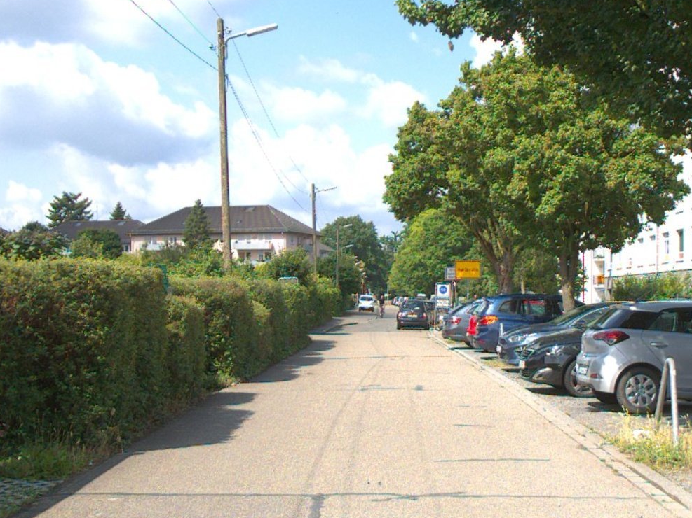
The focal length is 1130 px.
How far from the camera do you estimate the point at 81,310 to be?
10.7 metres

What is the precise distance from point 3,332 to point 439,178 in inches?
1125

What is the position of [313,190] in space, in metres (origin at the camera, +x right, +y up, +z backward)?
(-1.80, 3.63, -62.91)

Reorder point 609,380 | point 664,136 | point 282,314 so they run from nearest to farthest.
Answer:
point 664,136, point 609,380, point 282,314

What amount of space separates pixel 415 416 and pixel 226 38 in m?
14.1

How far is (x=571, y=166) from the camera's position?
23508 mm

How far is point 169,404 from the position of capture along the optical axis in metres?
13.7

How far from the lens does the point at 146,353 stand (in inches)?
484

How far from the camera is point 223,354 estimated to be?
64.5 feet

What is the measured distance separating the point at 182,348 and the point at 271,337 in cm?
972

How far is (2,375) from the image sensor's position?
33.5 feet

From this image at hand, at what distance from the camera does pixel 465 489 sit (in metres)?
8.97

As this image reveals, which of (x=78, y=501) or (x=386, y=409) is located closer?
(x=78, y=501)

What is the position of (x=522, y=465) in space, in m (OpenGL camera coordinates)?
(1.61, -1.80, -10.23)

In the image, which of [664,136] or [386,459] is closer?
[386,459]

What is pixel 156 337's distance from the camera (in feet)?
42.6

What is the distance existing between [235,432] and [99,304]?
261 cm

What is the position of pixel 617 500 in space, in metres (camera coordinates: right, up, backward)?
(2.09, -1.77, -8.58)

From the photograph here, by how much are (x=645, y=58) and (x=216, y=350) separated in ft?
34.9

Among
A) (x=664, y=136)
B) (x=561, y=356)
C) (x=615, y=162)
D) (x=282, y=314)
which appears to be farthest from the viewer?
(x=282, y=314)

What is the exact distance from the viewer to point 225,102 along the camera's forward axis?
86.1 feet

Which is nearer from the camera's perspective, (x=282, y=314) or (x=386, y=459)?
(x=386, y=459)

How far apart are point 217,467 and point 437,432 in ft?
11.8
